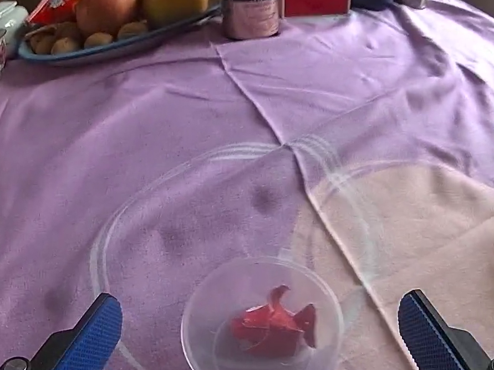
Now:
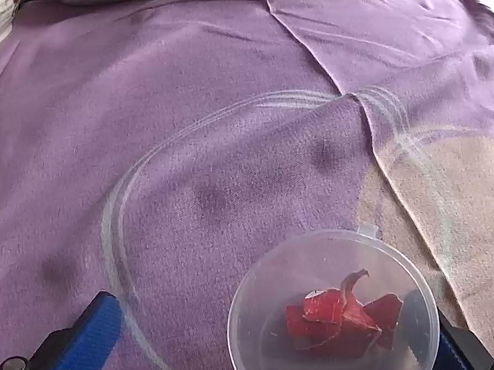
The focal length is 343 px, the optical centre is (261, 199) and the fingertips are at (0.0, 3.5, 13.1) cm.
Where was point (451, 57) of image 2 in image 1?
[383, 97]
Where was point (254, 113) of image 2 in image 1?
[208, 166]
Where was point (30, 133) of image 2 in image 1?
[26, 188]
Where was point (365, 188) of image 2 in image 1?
[299, 222]
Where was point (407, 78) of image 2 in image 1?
[338, 124]
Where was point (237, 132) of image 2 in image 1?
[194, 183]
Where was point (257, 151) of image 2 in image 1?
[208, 198]
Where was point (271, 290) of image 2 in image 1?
[220, 306]
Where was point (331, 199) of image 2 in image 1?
[270, 233]
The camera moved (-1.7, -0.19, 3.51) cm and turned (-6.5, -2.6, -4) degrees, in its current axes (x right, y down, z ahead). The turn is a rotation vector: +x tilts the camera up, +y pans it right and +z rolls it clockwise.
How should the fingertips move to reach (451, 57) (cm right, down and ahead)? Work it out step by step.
In image 1: (383, 97)
Lens distortion: too large to triangulate
Depth ≈ 18.3 cm
Right of the camera ≈ 12.3 cm
Down from the camera ≈ -9.2 cm
Offset = (right, down, depth) - fingertips = (12.3, -9.2, 18.3) - (0.0, 3.5, 13.1) = (12.3, -12.7, 5.2) cm
Between the fingers? no
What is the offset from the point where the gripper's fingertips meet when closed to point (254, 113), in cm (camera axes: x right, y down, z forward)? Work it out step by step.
In image 1: (208, 166)
Lens distortion: small
With the camera's turn undone = (208, 166) rotated by (6.5, 2.6, 4) degrees = (227, 123)
Shift in x = 227 - 254 = -27 px
Pixels from centre = 227 - 261 = -34 px
Depth = (focal length · move right - pixels from centre · move ahead) / shift = (343 · (-1.7) - (-34) · 3.51) / (-27) = (-583.1 - (-119.34)) / (-27) = -463.76 / (-27) = 17.2 cm
Right of the camera = (x - centre x) · depth / focal length = (254 - 261) · 17.2 / 343 = -0.4 cm
Down from the camera = (y - centre y) · depth / focal length = (113 - 199) · 17.2 / 343 = -4.3 cm
Offset = (right, down, depth) - fingertips = (-0.4, -4.3, 17.2) - (0.0, 3.5, 13.1) = (-0.4, -7.8, 4.1) cm
Between the fingers? no
